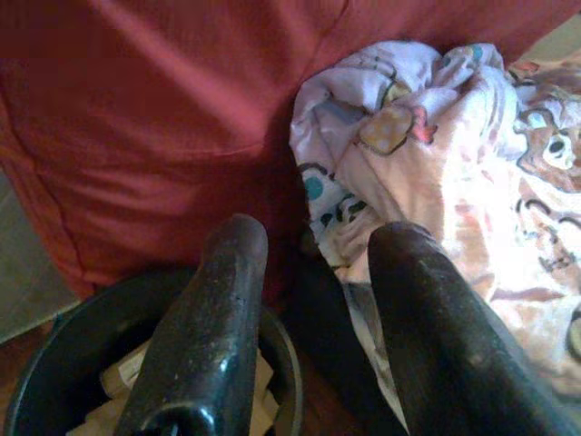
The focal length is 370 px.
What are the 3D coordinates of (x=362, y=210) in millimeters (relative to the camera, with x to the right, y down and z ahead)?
(78, -9, 406)

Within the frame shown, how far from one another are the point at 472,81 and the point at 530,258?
22.2cm

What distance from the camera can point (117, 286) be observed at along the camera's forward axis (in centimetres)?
45.6

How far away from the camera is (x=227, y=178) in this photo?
1.406 feet

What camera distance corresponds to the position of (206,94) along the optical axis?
0.998ft

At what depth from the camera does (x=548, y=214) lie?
43.7cm

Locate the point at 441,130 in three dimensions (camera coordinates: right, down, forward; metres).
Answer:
(0.148, -0.087, 0.361)

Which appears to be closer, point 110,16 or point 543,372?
point 110,16

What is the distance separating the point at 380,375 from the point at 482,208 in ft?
0.870

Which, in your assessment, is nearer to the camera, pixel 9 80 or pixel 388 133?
pixel 9 80

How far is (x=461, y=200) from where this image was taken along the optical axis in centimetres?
34.2

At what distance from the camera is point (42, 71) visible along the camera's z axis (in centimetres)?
23.3

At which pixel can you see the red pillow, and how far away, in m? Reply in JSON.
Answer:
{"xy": [163, 117], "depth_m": 0.303}

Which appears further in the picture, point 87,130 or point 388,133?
point 388,133

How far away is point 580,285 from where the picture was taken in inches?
14.76

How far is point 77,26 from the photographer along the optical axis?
21.1cm

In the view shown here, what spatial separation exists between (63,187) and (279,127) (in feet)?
0.749

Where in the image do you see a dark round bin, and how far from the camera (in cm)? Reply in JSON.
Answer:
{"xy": [64, 354], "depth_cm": 43.1}

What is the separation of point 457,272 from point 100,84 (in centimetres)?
26.6
